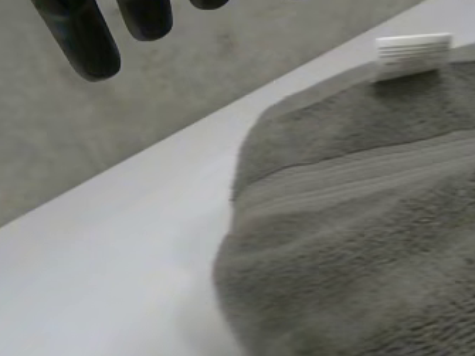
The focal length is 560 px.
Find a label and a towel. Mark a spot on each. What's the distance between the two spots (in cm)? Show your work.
Label: at (413, 51), depth ≈ 33.2 cm
Towel: at (461, 351), depth ≈ 18.9 cm
Difference in the image plane ≈ 14.4 cm
Depth difference = 33.2 − 18.9 = 14.3 cm
Distance = √(difference in the image plane² + depth difference²) = √(14.4² + 14.3²) = 20.3 cm
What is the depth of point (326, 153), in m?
0.345
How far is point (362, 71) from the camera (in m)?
0.364
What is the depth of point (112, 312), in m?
0.361
